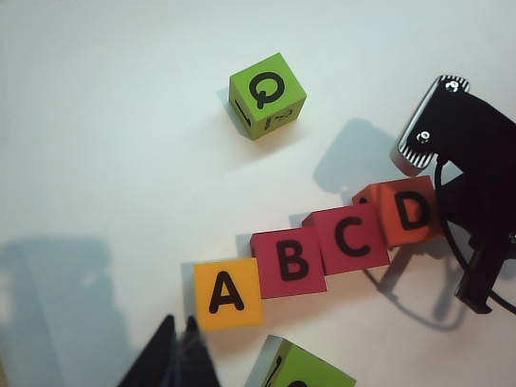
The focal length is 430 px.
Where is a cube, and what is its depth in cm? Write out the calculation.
Pixel: (405, 202)
Edge pixels: (390, 181), (404, 244)
Apparent size = sqrt((404 - 390)^2 + (244 - 181)^2) = 65 px
Physical size: about 5.0 cm
Depth = focal length * physical size / apparent size = 430 * 5.0 / 65 = 33.1 cm
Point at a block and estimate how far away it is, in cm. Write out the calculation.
Pixel: (266, 93)
Edge pixels: (251, 66), (281, 125)
Apparent size = sqrt((281 - 251)^2 + (125 - 66)^2) = 66 px
Physical size: about 6.3 cm
Depth = focal length * physical size / apparent size = 430 * 6.3 / 66 = 41.0 cm
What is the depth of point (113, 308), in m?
0.375
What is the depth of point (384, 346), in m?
0.363
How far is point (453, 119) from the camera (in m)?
0.283
